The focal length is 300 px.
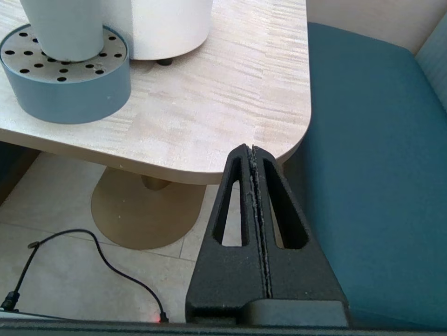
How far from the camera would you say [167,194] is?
1090 mm

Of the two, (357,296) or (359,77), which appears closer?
(357,296)

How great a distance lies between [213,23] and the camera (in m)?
0.490

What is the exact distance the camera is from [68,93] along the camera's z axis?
0.278 meters

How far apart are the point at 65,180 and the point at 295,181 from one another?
32.21 inches

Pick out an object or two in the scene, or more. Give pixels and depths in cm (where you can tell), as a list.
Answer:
- black cable (96, 243)
- cup (63, 28): 26.6 cm

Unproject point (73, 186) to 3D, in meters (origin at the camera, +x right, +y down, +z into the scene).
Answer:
(-0.542, 0.069, 1.078)

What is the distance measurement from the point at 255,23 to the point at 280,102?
209 millimetres

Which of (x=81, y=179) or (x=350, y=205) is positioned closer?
(x=350, y=205)

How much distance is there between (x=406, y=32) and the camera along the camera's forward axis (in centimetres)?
125.5

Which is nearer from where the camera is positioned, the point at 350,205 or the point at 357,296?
the point at 357,296

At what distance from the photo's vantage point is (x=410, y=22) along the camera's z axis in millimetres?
1224

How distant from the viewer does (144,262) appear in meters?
0.951

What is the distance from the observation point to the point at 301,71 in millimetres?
442

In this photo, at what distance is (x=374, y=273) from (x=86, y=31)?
2.056ft

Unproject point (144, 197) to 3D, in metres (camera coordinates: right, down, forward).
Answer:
(-0.281, 0.107, 1.065)

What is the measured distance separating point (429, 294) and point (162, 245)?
72.5 cm

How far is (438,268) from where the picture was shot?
62.2 centimetres
